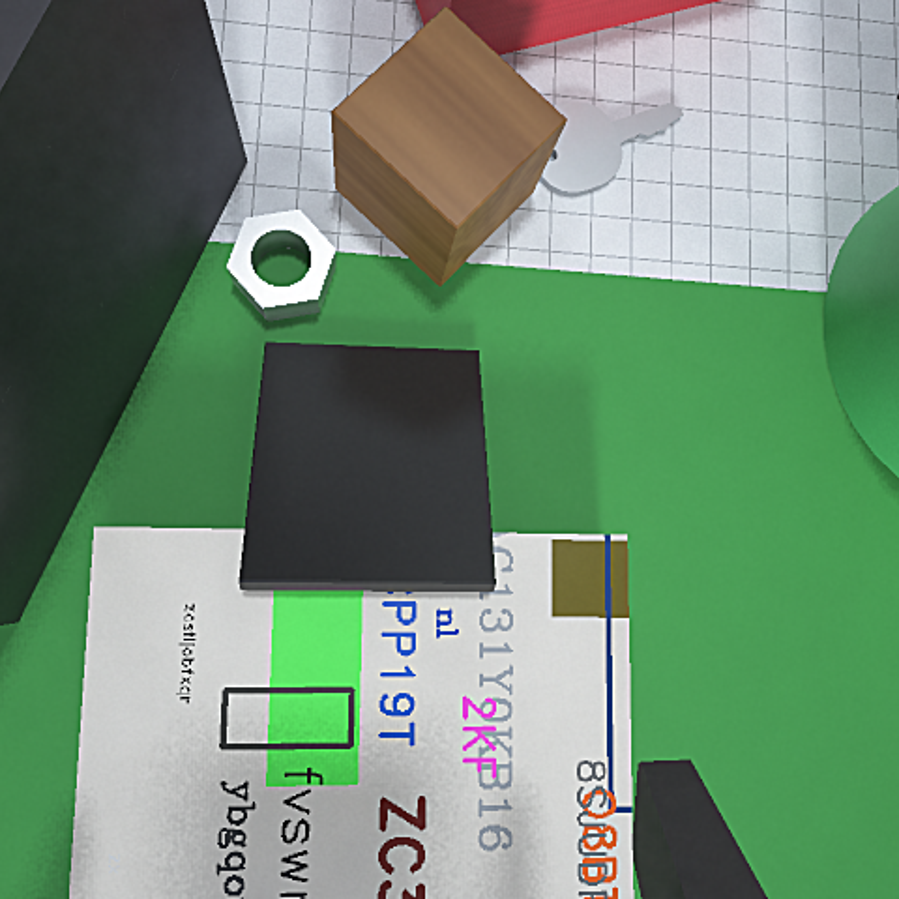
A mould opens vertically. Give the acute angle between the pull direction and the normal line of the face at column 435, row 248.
90 degrees

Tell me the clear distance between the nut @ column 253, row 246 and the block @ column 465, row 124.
1.5 centimetres

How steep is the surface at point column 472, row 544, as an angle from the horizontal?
26 degrees

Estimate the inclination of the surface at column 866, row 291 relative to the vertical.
0 degrees

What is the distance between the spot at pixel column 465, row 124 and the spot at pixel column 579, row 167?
5.8 centimetres

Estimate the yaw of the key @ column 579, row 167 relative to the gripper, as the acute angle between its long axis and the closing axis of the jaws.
20 degrees

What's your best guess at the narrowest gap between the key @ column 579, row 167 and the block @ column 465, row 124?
0.4 centimetres

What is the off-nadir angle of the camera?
10 degrees

